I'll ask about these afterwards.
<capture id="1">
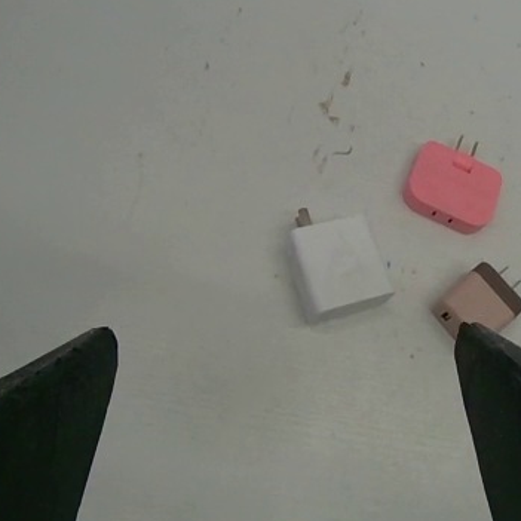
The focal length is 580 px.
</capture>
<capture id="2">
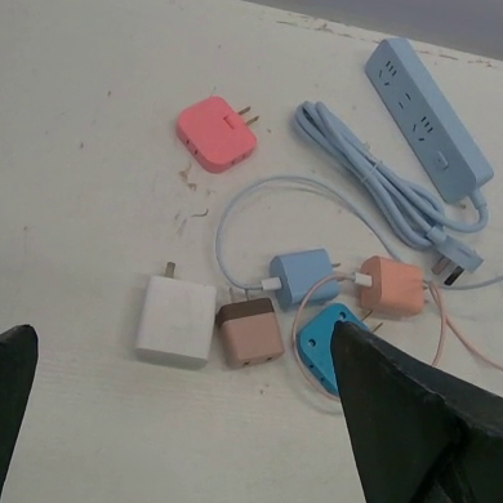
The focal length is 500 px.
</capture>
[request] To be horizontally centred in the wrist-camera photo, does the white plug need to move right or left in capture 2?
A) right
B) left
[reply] A
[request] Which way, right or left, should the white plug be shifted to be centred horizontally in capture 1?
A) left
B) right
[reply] A
